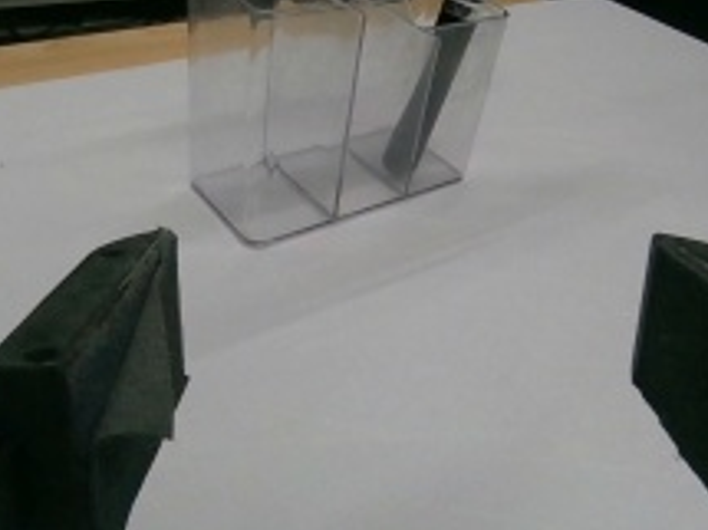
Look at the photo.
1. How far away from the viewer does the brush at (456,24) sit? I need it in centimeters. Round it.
29
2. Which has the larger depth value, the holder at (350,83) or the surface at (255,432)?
holder at (350,83)
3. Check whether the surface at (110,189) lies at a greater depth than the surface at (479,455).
Yes
